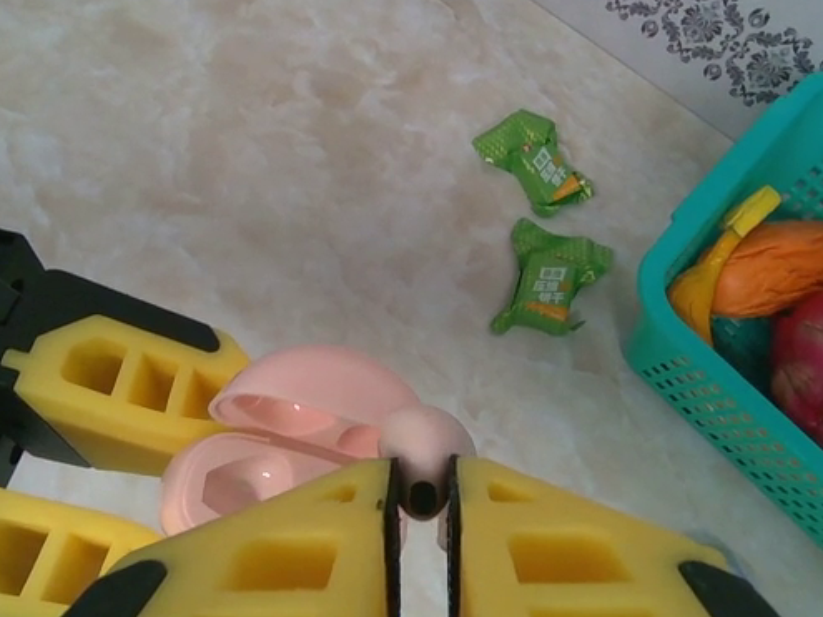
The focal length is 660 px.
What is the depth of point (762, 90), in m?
0.50
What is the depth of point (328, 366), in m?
0.12
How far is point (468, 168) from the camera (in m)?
0.47
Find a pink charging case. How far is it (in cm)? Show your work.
Position in the image: (308, 408)
Edges: (169, 466), (396, 376)
Span in the image = sqrt((396 - 169)^2 + (466 - 376)^2) = 244 px
Real span: about 4.5 cm
Depth = focal length * real span / span in the image = 660 * 4.5 / 244 = 12.2 cm
